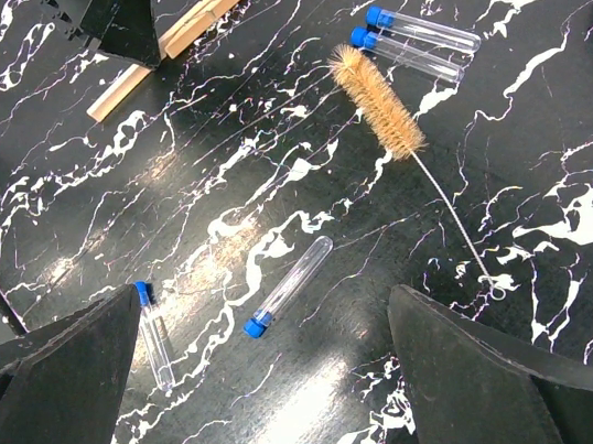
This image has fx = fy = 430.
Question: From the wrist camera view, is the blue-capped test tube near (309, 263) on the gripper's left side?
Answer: No.

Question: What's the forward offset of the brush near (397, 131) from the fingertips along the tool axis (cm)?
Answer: 17 cm ahead.

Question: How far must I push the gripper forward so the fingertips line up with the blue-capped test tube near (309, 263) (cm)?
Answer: I'd say 10 cm.

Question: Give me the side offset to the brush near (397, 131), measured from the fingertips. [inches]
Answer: Just about 4 in to the right.

